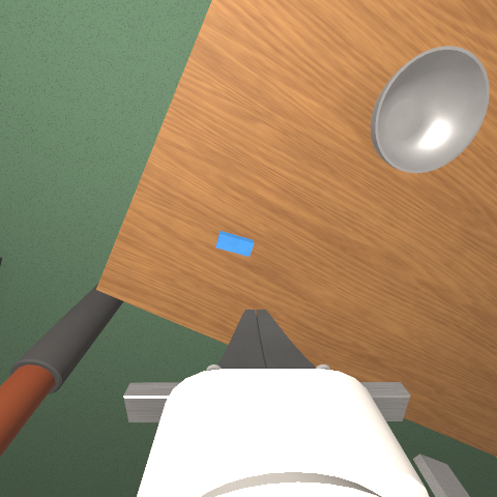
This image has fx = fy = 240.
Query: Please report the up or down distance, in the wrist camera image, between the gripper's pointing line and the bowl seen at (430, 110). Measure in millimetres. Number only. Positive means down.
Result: -148
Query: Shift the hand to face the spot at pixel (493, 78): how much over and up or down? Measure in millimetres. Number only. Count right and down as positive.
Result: (+313, -184)
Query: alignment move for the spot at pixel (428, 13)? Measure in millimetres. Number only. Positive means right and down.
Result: (+211, -246)
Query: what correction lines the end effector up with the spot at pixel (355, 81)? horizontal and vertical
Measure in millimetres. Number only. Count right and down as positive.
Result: (+139, -180)
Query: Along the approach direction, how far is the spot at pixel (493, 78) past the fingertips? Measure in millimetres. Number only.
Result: 240
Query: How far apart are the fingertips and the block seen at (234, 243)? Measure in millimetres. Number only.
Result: 230
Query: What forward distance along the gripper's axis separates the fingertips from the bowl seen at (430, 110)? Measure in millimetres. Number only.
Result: 235
